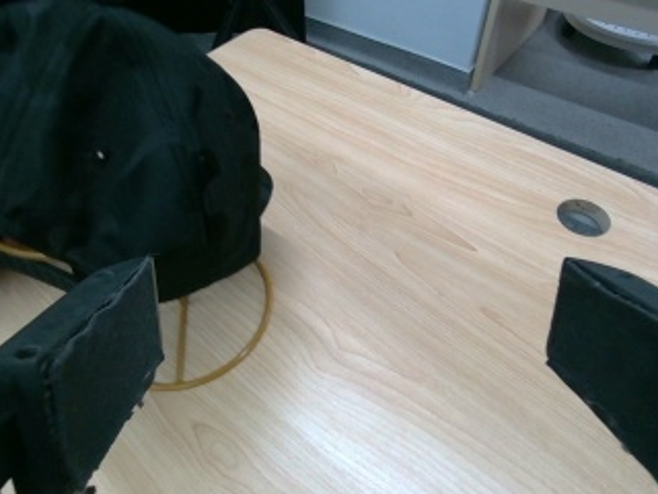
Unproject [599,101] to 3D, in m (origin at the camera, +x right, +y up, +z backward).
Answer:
(0.916, 0.492, -1.532)

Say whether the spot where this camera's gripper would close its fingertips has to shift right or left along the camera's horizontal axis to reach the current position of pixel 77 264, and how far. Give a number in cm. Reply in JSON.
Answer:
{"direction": "left", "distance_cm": 12.3}

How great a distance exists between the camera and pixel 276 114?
1.883ft

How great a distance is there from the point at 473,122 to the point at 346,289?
0.288 meters

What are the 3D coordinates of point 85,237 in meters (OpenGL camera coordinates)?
(-0.113, 0.004, -0.204)

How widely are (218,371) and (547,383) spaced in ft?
0.855

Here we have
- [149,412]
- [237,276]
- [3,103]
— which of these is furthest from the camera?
[237,276]

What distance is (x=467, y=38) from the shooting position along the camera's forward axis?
147.9 cm

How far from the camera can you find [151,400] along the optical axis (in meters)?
0.350

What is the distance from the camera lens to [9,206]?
0.594 feet

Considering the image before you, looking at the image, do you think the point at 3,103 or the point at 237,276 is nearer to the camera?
the point at 3,103

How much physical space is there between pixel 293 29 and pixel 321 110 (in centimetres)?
126.5

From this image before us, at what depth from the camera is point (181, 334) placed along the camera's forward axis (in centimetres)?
38.2

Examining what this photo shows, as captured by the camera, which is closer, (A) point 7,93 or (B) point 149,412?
(A) point 7,93

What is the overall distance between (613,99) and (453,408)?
1603 millimetres

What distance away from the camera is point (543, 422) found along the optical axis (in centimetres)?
33.5

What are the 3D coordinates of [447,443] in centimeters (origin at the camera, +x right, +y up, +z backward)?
(8.6, -14.3, -32.8)

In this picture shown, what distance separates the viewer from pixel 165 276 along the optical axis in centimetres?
22.9

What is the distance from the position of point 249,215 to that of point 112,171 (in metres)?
0.081

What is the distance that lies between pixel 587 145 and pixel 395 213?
1.216 metres

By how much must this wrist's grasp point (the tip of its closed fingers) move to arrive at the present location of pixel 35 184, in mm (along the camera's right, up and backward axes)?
(-129, 33, -72)

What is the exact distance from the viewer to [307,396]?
351 millimetres

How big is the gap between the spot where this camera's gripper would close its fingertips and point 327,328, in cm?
28.1

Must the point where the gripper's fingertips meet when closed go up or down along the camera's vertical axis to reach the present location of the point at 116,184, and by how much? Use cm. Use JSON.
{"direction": "up", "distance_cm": 3.6}

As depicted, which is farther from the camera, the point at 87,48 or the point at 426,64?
the point at 426,64

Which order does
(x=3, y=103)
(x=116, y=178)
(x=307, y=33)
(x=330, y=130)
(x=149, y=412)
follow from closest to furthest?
1. (x=3, y=103)
2. (x=116, y=178)
3. (x=149, y=412)
4. (x=330, y=130)
5. (x=307, y=33)

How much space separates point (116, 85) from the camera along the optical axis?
204 mm
